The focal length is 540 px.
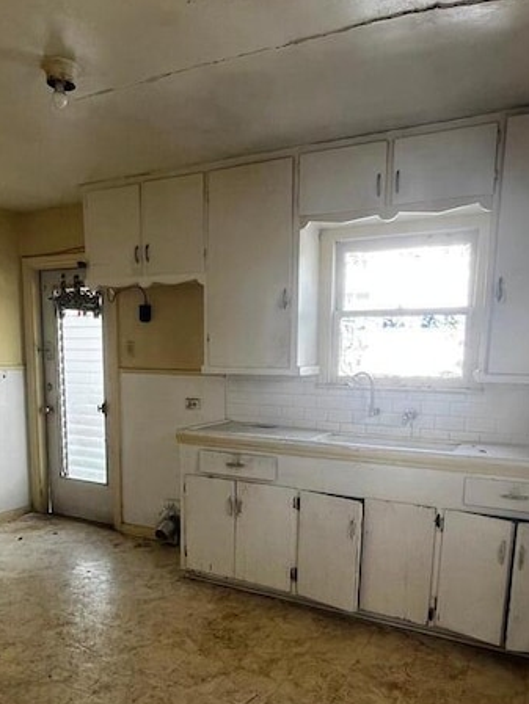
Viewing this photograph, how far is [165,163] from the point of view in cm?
340

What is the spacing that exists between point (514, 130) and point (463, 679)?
2418mm

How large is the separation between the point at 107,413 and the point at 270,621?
2144mm

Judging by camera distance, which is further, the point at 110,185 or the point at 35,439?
the point at 35,439

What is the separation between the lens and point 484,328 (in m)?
2.69

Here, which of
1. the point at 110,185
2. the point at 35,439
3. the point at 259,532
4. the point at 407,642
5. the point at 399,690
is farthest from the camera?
the point at 35,439

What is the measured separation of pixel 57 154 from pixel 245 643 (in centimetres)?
281

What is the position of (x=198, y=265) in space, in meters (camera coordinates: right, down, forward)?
(-0.39, -0.48, 3.37)

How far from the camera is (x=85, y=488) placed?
4268mm

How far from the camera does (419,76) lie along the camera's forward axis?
2.39 metres

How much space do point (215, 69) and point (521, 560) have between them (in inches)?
93.4

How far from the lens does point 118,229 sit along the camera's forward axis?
365cm

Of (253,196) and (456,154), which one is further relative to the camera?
(253,196)

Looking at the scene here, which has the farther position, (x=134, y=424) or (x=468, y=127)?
(x=134, y=424)

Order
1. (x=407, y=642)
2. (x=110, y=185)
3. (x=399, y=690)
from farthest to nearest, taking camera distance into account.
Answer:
(x=110, y=185), (x=407, y=642), (x=399, y=690)

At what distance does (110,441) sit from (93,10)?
2850 mm

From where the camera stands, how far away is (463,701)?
1987 mm

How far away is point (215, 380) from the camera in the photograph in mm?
3679

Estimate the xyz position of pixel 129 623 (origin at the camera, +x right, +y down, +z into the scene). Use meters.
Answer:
(-0.69, 1.40, 2.59)

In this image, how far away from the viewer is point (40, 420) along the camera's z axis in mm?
4466

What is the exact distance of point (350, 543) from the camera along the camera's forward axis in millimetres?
2604

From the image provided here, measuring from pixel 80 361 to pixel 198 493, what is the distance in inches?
69.9

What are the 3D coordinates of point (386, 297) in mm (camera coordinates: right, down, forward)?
(682, -273, 3129)
